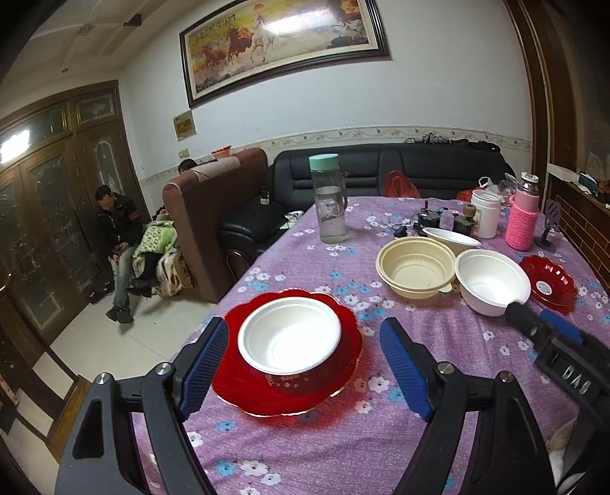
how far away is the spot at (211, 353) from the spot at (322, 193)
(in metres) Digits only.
0.463
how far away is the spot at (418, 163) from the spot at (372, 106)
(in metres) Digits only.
0.568
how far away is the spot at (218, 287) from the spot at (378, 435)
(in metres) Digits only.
1.521
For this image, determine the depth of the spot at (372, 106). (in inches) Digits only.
56.7
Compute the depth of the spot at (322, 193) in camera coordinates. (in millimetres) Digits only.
508
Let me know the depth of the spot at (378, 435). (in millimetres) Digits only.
185
